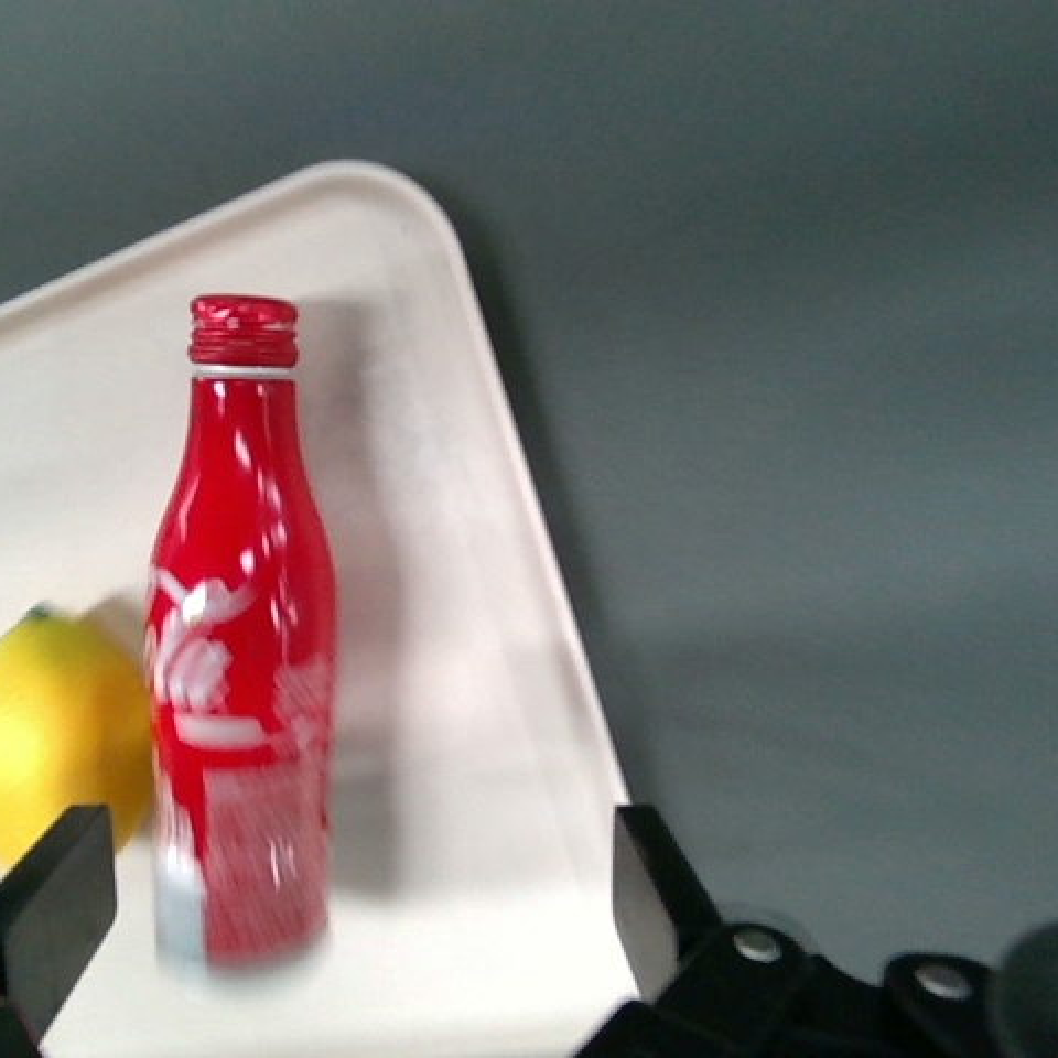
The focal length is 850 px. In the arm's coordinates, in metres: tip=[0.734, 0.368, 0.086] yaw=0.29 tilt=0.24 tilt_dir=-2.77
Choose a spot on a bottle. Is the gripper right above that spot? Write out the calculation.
Bottle: at (239, 706)
Spot straight below the gripper: (458, 658)
Gap right in the picture ≈ -0.047 m
Gap up in the picture ≈ 0.000 m
Picture right, in the arm's axes = (cos(yaw), sin(yaw)) = (cos(0.29), sin(0.29)) = (0.958, 0.286)
Picture up, in the arm's axes = (-sin(yaw), cos(yaw)) = (-0.286, 0.958)
Move = gap right × picture right + gap up × picture up = -0.047 × (0.958, 0.286) + 0.000 × (-0.286, 0.958) = (-0.045, -0.013) m
Goal = tip + move = (0.734, 0.368) + (-0.045, -0.013) = (0.689, 0.355) m
Length of the move = √((-0.045)² + (-0.013)²) = 0.047 m
Lined up (within 0.02 m)? 0.047 ≥ 0.02, so no
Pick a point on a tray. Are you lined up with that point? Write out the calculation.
Tray: at (452, 640)
Spot straight below the gripper: (458, 658)
Gap right in the picture ≈ -0.002 m
Gap up in the picture ≈ 0.005 m
Picture right, in the arm's axes = (cos(yaw), sin(yaw)) = (cos(0.29), sin(0.29)) = (0.958, 0.286)
Picture up, in the arm's axes = (-sin(yaw), cos(yaw)) = (-0.286, 0.958)
Move = gap right × picture right + gap up × picture up = -0.002 × (0.958, 0.286) + 0.005 × (-0.286, 0.958) = (-0.003, 0.004) m
Goal = tip + move = (0.734, 0.368) + (-0.003, 0.004) = (0.731, 0.372) m
Length of the move = √((-0.003)² + 0.004²) = 0.005 m
Lined up (within 0.02 m)? 0.005 < 0.02, so yes
